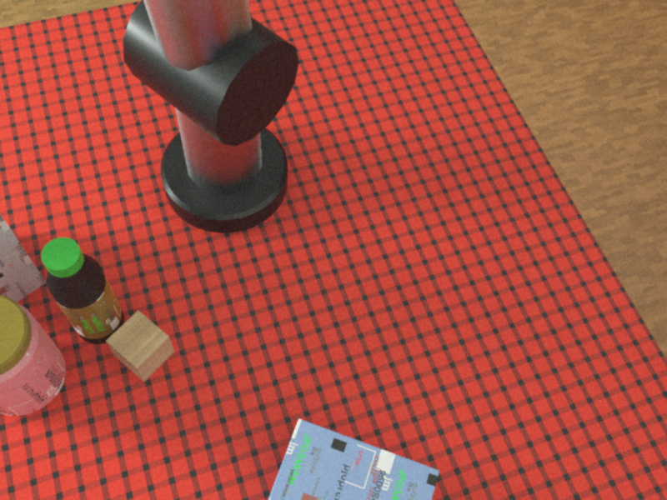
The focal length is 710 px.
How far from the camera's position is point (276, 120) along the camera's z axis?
32.62 inches

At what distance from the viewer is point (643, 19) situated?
2.170 metres

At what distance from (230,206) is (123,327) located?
16.3 centimetres

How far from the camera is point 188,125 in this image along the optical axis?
64.6 cm

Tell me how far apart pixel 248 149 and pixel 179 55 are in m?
0.148

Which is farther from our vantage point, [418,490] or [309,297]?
[309,297]

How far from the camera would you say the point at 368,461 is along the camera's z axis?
1.937 ft

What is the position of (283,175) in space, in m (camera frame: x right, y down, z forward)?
(-0.053, -0.079, 0.751)

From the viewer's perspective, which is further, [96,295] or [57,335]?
[57,335]

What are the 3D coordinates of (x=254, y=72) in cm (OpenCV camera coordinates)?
(-6.4, -14.3, 57.5)

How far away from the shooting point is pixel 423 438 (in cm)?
66.4

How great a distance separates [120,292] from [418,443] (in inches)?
12.91

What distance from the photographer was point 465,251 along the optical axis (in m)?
0.762

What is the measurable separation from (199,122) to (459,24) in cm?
46.5

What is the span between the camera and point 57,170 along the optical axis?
77.6 centimetres

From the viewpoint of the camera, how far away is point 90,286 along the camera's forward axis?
0.598m

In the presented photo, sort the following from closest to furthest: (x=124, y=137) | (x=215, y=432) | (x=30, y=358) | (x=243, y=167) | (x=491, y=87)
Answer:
(x=30, y=358) → (x=215, y=432) → (x=243, y=167) → (x=124, y=137) → (x=491, y=87)
